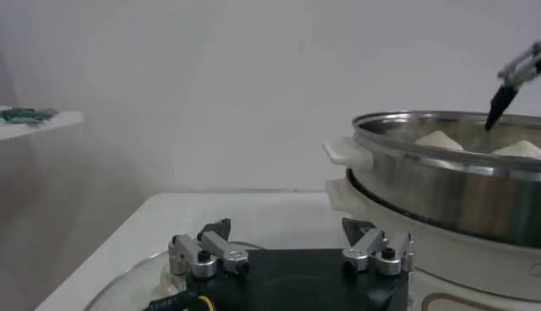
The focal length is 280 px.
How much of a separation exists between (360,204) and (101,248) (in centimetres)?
44.0

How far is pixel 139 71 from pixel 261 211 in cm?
41.6

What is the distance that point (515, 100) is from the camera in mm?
629

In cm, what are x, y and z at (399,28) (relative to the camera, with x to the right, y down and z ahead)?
(26.8, -27.5, 58.4)

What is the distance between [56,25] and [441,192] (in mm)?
777

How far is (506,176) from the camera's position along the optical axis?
21.3cm

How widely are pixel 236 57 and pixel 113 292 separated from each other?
0.487 m

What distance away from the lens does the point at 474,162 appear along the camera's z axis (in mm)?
221

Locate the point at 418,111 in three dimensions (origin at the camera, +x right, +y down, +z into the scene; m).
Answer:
(0.239, -0.076, 0.455)

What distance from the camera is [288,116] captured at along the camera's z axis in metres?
0.644

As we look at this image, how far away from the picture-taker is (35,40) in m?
0.603

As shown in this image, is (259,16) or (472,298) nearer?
(472,298)

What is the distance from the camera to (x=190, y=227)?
1.769 ft

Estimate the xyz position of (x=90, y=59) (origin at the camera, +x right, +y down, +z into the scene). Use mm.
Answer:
(-409, -220, 613)

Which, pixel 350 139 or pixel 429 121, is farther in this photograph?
pixel 429 121

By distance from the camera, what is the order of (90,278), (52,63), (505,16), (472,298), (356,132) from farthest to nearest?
(52,63), (505,16), (90,278), (356,132), (472,298)

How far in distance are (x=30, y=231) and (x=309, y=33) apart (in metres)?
0.883

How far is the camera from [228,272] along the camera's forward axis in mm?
154

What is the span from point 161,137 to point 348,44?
477 millimetres

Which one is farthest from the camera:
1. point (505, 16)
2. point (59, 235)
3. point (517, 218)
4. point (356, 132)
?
point (59, 235)

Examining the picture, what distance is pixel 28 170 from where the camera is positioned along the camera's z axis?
0.694 meters

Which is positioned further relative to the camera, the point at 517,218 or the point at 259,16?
the point at 259,16

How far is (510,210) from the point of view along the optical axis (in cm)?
21.8
